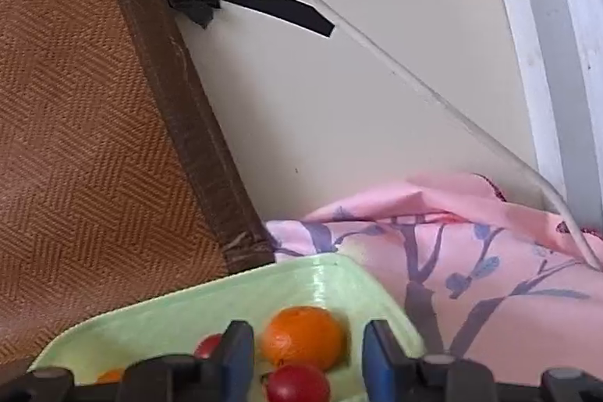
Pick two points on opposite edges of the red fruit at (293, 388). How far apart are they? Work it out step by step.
Real span ≈ 2.9 cm
Endpoints: (264, 388), (330, 388)
Apparent span = 330 - 264 = 66 px
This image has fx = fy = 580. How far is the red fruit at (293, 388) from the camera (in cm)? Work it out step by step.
Distance from the camera = focal length * real span / apparent span = 580 * 2.9 / 66 = 25.5 cm
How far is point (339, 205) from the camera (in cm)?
45.1
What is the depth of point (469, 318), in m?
0.286
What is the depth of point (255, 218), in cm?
43.6
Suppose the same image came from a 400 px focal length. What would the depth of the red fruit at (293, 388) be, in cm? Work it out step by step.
Distance from the camera = focal length * real span / apparent span = 400 * 2.9 / 66 = 17.6 cm
